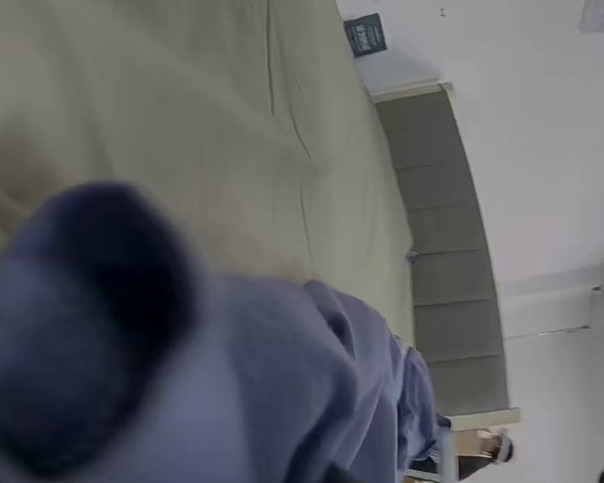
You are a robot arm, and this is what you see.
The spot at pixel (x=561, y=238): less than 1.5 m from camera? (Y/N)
N.
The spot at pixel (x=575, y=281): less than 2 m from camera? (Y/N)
N.
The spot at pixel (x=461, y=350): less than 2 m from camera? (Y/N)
Y.
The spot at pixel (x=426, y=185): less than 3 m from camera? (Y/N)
Y.
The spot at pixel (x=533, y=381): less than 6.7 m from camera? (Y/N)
Y.
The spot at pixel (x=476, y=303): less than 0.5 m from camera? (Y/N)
N.
